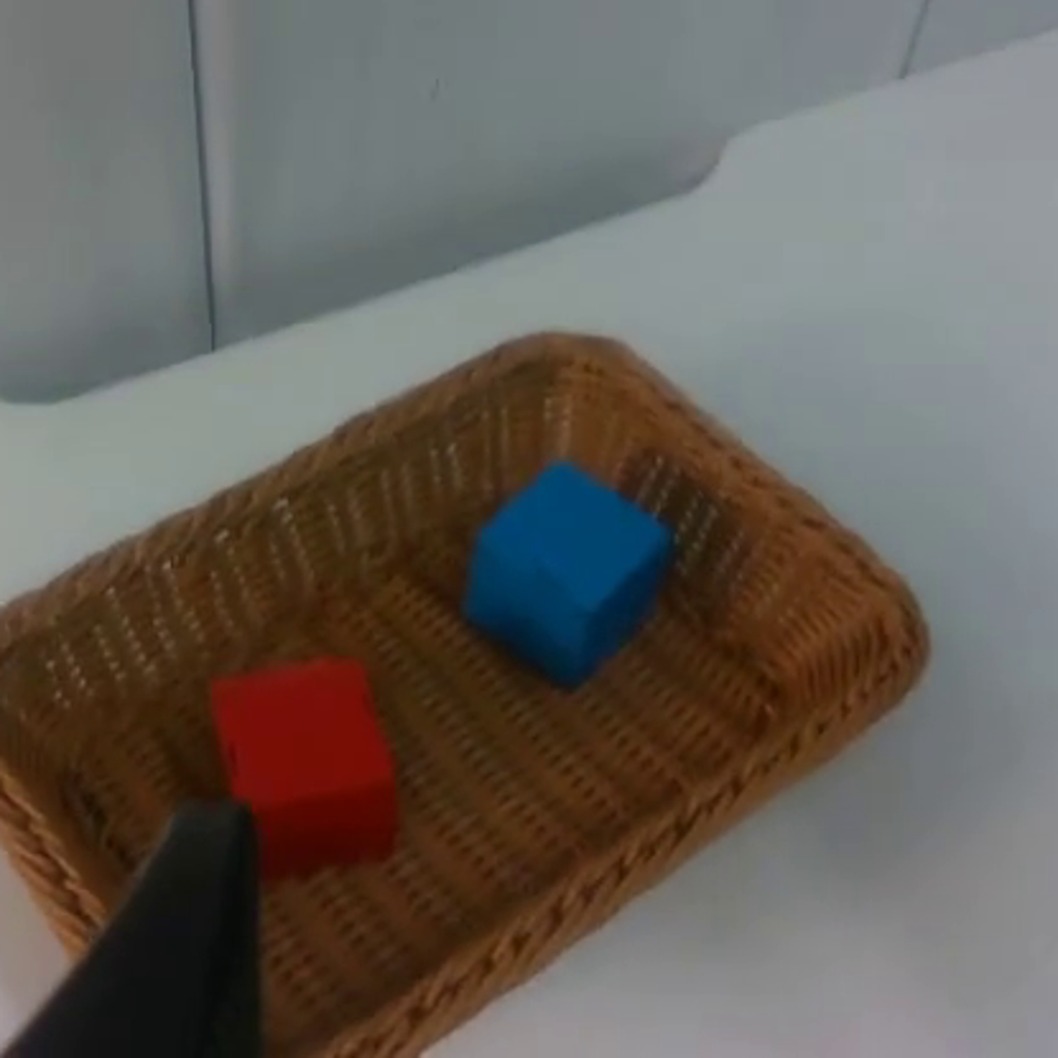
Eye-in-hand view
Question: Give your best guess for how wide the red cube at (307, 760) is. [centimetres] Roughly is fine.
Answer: 5 cm

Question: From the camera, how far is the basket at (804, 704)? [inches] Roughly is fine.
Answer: 21 in

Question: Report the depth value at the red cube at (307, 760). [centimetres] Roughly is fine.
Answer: 49 cm

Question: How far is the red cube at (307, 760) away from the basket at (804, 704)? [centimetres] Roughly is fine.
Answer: 18 cm

